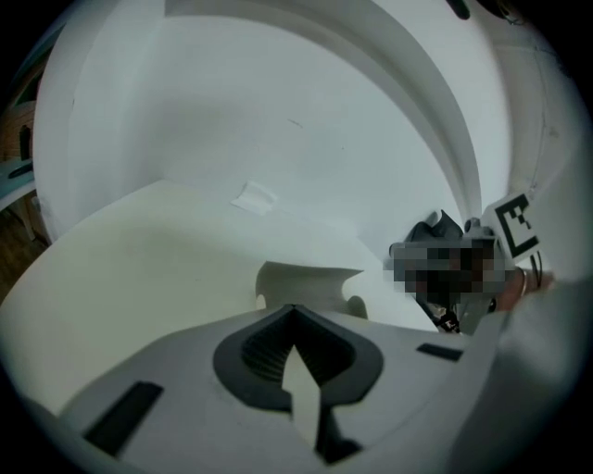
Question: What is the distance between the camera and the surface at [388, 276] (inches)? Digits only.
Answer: 16.2

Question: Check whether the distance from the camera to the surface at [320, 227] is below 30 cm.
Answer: No

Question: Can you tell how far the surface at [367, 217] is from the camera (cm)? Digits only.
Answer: 58.2

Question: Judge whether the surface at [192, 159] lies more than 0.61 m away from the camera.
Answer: No

